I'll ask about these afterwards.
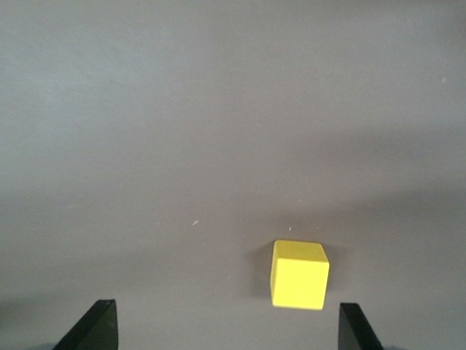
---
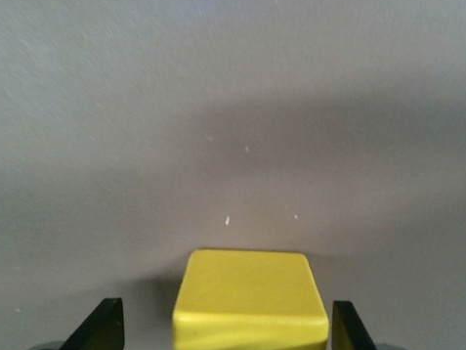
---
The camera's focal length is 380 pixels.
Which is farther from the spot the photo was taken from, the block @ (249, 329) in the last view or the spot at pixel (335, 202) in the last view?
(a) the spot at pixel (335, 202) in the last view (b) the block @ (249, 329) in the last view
(a) the spot at pixel (335, 202) in the last view
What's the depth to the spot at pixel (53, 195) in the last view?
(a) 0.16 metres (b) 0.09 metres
(a) 0.16 metres
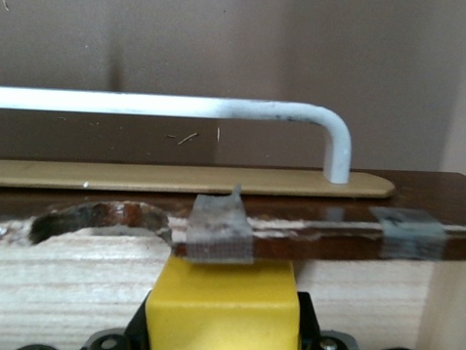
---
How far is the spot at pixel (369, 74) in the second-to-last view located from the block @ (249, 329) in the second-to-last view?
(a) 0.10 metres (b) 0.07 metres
(a) 0.10 metres
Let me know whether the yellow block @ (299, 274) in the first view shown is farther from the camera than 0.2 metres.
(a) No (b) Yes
(b) Yes
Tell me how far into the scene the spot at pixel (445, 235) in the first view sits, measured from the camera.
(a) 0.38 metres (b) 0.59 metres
(a) 0.38 metres
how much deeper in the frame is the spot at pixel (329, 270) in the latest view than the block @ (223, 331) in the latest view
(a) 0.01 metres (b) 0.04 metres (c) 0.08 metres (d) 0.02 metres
(c) 0.08 metres
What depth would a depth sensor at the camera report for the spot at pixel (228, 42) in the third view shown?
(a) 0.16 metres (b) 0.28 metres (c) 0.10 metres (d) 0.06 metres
(b) 0.28 metres
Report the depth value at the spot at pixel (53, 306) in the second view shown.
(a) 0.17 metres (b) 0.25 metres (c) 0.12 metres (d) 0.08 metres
(a) 0.17 metres
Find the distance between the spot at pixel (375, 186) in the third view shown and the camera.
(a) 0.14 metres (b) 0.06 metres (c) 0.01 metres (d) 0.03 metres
(a) 0.14 metres
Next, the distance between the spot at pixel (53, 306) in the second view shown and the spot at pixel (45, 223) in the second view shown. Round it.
0.04 metres
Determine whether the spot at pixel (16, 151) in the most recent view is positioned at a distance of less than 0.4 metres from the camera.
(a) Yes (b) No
(a) Yes
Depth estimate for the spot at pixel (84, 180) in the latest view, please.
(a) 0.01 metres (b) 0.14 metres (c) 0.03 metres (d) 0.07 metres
(b) 0.14 metres
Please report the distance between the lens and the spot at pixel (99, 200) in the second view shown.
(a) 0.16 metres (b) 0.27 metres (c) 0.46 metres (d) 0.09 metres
(a) 0.16 metres
